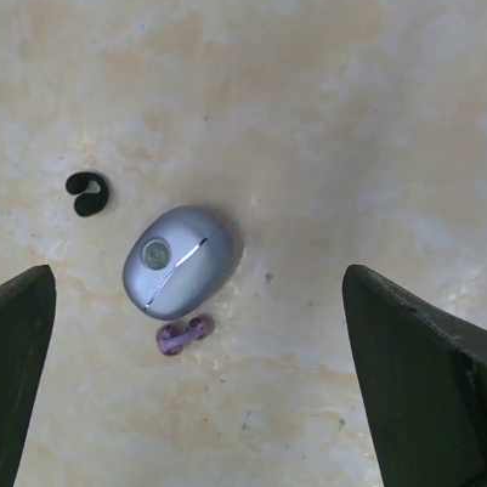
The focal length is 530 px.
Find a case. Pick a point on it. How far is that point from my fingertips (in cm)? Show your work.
Where the fingertips would meet: at (198, 275), depth ≈ 14.9 cm
Case: at (198, 276), depth ≈ 26.6 cm
Ahead = object depth − fingertip depth = 26.6 − 14.9 = 11.7 cm
Right of the fingertips ≈ -0.3 cm
Down from the fingertips ≈ 1.7 cm
Total distance = √(ahead² + right² + down²) = √(11.7² + (-0.3)² + 1.7²) = 11.8 cm
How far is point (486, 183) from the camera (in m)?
0.255
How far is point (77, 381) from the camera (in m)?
0.315
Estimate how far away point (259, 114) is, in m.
0.284
